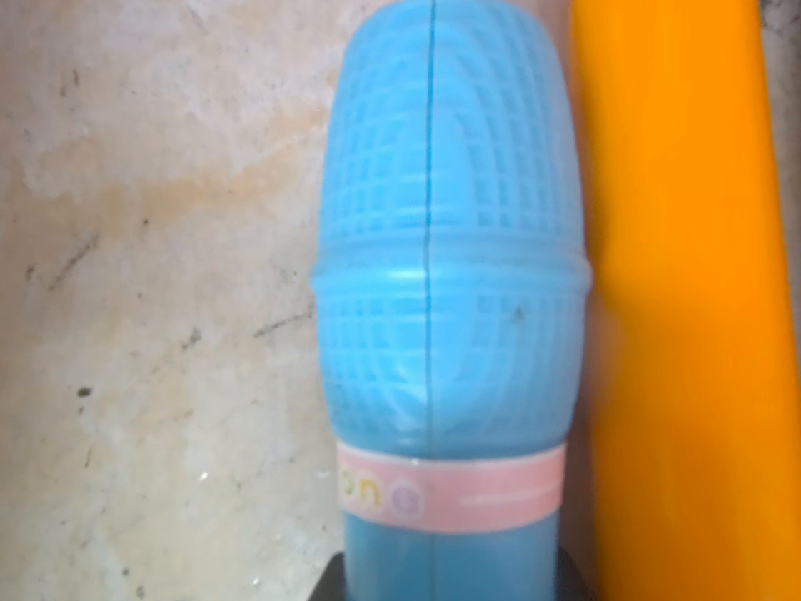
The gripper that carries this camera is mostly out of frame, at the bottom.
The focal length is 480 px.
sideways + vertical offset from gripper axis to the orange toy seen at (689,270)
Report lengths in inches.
1.5 inches to the right, 2.4 inches up.
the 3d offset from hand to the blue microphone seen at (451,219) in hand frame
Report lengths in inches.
0.0 inches to the right, 2.8 inches up, 0.0 inches forward.
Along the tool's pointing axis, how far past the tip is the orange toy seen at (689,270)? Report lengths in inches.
Around 0.4 inches.
